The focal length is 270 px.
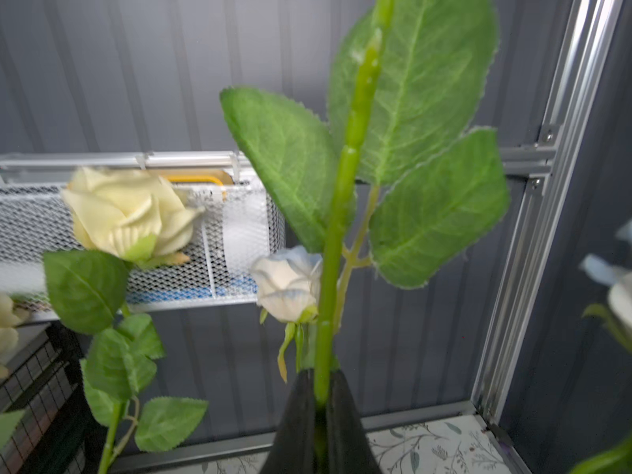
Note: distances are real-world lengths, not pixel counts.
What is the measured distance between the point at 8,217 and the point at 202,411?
238 mm

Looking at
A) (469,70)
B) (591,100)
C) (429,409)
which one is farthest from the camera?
(429,409)

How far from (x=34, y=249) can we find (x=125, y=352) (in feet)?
0.507

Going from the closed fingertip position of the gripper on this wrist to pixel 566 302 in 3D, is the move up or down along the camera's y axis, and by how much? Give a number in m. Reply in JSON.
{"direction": "down", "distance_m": 0.038}

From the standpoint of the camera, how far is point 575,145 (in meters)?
0.338

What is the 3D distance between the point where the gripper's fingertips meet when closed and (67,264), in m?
0.163

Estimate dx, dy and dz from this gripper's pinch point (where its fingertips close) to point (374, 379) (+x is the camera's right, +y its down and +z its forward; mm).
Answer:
(101, 195, 396)

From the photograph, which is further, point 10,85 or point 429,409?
point 429,409

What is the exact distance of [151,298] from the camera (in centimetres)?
24.6

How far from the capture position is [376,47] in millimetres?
63

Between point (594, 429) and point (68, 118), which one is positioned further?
point (594, 429)

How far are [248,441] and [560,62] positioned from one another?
71.7 centimetres

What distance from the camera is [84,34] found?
0.268 m

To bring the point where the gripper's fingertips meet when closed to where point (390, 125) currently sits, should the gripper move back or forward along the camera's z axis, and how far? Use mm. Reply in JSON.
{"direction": "back", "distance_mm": 25}

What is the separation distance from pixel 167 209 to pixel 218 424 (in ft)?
1.486

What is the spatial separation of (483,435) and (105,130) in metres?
0.726

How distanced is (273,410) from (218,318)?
8.05 inches

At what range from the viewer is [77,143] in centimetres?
30.3

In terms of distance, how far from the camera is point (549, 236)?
383mm

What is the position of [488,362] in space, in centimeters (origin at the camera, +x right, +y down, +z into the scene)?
(33.4, 22.5, 50.8)

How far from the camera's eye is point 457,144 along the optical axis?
0.230 feet

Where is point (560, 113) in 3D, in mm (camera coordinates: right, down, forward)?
(324, -152, 339)

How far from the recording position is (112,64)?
0.916 feet

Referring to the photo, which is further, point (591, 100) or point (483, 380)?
point (483, 380)

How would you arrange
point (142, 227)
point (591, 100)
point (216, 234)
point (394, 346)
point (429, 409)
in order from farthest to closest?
point (429, 409) → point (394, 346) → point (591, 100) → point (216, 234) → point (142, 227)

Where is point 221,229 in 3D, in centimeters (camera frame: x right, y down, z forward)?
(-8.4, -0.6, 24.1)

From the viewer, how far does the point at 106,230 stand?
163 mm
